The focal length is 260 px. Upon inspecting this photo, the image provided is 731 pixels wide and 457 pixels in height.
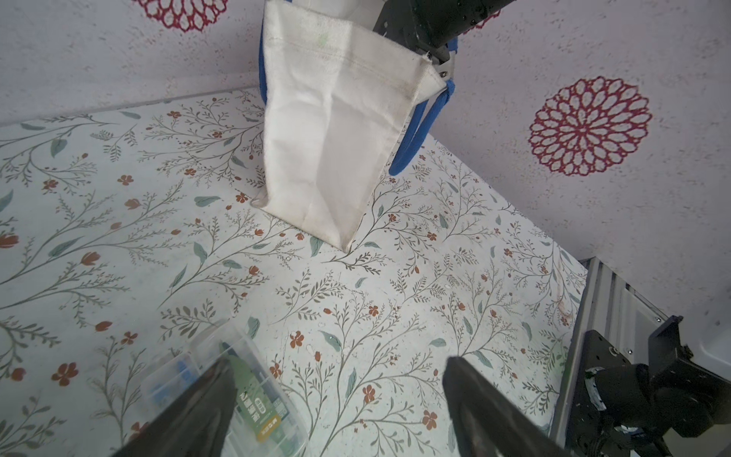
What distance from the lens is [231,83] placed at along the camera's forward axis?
523 mm

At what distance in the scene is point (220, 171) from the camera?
14.92 inches

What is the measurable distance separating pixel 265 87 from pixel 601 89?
57.0 cm

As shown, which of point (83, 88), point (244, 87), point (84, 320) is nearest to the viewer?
point (84, 320)

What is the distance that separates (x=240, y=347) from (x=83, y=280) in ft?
0.561

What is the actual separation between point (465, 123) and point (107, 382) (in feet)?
2.375

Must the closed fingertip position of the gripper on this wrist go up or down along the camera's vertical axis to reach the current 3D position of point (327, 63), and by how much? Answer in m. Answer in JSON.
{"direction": "up", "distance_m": 0.179}

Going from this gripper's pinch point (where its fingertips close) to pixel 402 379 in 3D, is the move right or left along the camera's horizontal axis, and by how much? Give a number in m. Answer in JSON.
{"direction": "right", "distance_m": 0.062}

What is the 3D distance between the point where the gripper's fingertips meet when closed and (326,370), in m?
0.206

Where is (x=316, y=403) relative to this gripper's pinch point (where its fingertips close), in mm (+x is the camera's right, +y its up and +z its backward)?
(-32, -117, -162)

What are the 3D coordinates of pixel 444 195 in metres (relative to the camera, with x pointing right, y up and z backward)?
(0.189, 0.054, -0.503)

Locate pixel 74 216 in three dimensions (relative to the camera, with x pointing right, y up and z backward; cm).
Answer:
(-30.6, 1.0, -28.6)

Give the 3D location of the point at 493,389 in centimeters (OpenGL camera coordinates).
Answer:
(4.3, -4.5, -7.6)

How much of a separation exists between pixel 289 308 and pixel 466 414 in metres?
0.243

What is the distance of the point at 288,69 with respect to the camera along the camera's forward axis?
0.732 feet

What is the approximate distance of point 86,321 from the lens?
239 mm

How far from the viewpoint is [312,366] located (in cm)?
27.4

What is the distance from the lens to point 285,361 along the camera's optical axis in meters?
0.269

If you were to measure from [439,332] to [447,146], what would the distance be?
47.2cm

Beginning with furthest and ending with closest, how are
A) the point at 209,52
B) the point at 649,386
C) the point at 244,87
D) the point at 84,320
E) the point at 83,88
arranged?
the point at 244,87 > the point at 209,52 > the point at 83,88 > the point at 649,386 > the point at 84,320

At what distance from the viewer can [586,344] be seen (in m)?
0.394

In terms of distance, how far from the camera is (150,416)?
0.216 m

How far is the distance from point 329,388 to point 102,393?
0.197 meters

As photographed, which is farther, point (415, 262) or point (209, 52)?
point (209, 52)

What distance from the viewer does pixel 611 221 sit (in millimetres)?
503

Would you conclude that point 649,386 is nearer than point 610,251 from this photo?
Yes

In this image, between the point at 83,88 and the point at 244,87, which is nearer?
the point at 83,88
